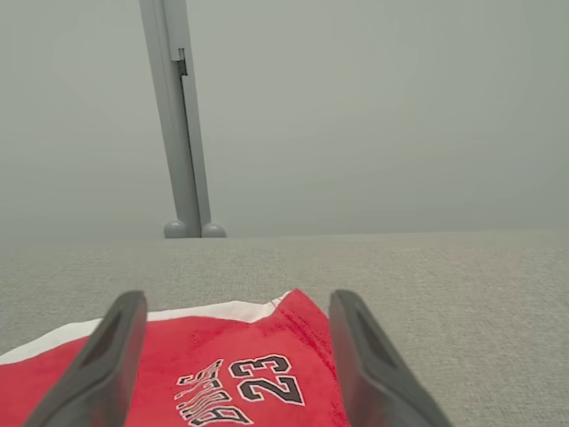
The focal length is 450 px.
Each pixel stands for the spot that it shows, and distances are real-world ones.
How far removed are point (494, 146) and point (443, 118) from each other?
83 millimetres

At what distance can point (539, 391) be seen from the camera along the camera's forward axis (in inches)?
9.84

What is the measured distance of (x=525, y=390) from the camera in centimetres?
25.1

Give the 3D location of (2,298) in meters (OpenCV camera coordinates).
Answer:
(-0.223, 0.066, 0.329)

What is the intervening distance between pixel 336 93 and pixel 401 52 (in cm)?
9.2

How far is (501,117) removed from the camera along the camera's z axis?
65.6 cm

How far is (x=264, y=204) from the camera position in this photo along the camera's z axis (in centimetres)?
72.4

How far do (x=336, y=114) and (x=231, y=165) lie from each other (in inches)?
6.65

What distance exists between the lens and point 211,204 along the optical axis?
728 mm

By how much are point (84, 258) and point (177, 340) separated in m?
0.190

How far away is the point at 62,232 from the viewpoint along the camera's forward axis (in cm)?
76.4

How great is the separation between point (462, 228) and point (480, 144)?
5.00 inches

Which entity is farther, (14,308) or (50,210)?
(50,210)

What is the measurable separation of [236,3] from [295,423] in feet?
1.803

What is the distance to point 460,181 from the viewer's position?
697mm

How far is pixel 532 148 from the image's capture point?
672 millimetres

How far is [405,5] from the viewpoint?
0.601m

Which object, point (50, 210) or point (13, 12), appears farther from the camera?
point (50, 210)

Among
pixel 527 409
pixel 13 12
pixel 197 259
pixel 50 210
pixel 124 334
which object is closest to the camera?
pixel 124 334

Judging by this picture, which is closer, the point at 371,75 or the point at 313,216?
the point at 371,75

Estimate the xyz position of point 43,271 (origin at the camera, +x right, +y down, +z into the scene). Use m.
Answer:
(-0.211, 0.050, 0.372)

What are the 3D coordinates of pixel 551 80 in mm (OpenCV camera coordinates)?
(336, -166, 634)

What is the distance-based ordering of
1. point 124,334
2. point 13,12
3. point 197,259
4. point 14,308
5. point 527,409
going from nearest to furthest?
point 124,334 < point 527,409 < point 14,308 < point 197,259 < point 13,12
